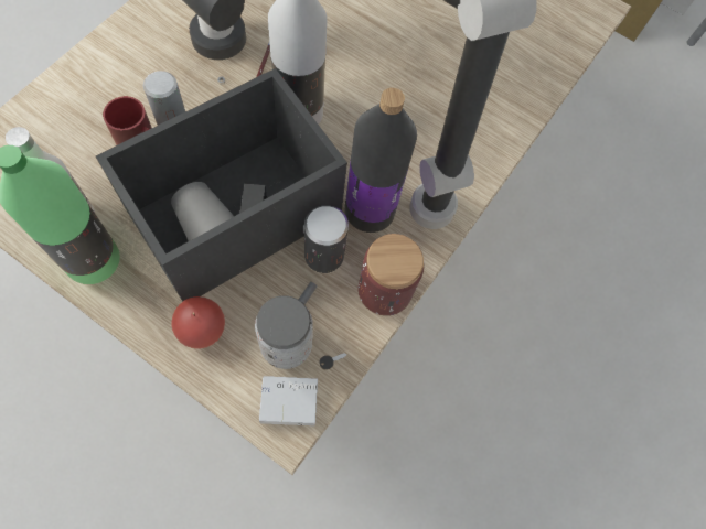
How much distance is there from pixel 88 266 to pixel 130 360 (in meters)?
0.686

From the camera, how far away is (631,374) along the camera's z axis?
1.643 metres

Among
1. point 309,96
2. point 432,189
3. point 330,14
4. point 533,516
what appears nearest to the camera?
point 432,189

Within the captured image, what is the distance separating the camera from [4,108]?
1.112m

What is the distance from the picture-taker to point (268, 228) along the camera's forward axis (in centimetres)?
94.8

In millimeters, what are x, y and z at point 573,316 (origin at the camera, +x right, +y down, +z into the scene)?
(592, 141, 1693)

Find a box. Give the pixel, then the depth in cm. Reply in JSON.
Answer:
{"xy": [288, 400], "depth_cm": 92.7}

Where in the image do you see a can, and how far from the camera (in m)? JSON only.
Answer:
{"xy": [163, 96], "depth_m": 0.989}

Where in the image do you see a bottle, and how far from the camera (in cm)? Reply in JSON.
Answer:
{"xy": [380, 162], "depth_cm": 86.2}

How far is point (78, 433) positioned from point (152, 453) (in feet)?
0.600

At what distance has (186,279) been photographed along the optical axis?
0.923 m

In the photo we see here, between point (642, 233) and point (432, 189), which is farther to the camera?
point (642, 233)

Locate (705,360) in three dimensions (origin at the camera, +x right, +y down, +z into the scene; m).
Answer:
(0.936, 0.256, 1.671)

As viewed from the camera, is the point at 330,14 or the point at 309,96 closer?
the point at 309,96

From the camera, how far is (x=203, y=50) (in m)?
1.161

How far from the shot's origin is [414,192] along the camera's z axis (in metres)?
1.069

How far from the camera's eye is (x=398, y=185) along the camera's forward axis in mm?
943

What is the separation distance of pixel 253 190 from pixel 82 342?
0.820 metres

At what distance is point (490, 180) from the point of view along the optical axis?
44.30 inches

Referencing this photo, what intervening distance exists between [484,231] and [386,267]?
0.933m
